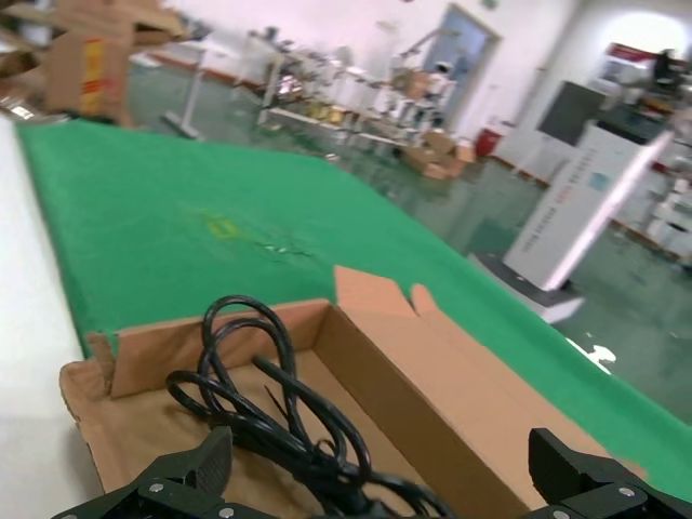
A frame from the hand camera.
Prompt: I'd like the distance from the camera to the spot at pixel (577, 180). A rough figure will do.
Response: about 207 centimetres

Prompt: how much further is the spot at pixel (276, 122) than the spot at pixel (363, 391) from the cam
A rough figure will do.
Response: about 392 centimetres

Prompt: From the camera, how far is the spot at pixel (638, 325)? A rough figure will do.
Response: about 301 centimetres

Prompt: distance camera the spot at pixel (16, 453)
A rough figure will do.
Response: about 23 centimetres

